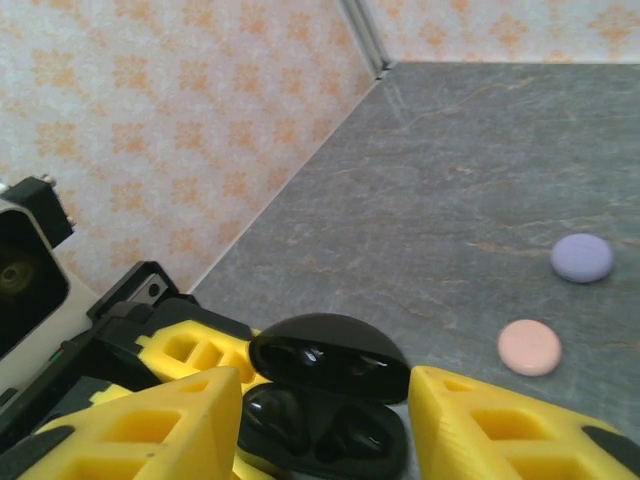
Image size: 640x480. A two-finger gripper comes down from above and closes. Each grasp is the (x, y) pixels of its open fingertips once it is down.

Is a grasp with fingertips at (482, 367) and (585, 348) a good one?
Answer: Yes

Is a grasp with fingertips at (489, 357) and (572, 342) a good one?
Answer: Yes

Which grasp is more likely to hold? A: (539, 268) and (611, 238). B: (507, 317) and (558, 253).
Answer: A

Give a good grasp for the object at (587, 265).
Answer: [[539, 263], [627, 261]]

